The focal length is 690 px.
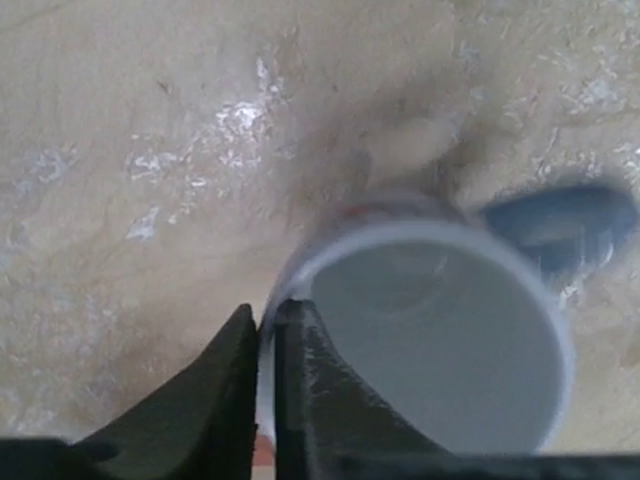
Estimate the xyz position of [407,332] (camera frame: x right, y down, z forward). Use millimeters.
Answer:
(22, 23, 177)

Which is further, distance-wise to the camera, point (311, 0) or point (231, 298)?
point (231, 298)

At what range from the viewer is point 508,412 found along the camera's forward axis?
167 millimetres

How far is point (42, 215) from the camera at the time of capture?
0.775 ft

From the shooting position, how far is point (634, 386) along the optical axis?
251mm

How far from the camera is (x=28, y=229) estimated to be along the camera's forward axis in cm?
23.9

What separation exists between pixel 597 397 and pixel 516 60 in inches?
5.01

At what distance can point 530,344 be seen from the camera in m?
0.168

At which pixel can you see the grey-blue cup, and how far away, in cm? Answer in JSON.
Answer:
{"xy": [442, 352], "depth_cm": 17.5}

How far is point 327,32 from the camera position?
0.210 meters

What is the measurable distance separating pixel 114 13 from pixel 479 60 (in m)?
0.115

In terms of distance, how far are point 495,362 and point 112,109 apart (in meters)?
0.142

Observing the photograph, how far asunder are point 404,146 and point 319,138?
2.8 centimetres

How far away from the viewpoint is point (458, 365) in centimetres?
17.3

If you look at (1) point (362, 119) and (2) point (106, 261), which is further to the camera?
(2) point (106, 261)

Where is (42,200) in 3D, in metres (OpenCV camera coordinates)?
(-0.095, -0.014, 0.234)

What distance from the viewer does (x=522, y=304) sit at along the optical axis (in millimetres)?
171
